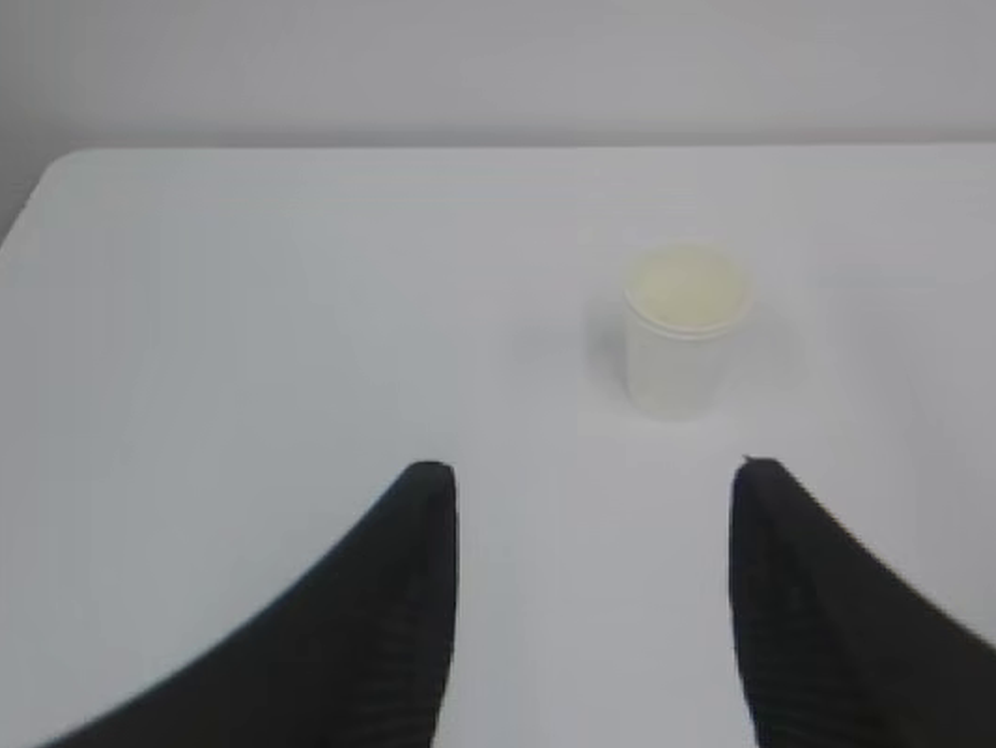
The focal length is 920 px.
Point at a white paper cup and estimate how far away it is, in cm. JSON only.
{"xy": [686, 294], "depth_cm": 53.2}
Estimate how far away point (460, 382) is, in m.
0.540
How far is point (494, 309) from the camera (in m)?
0.592
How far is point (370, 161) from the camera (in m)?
0.711
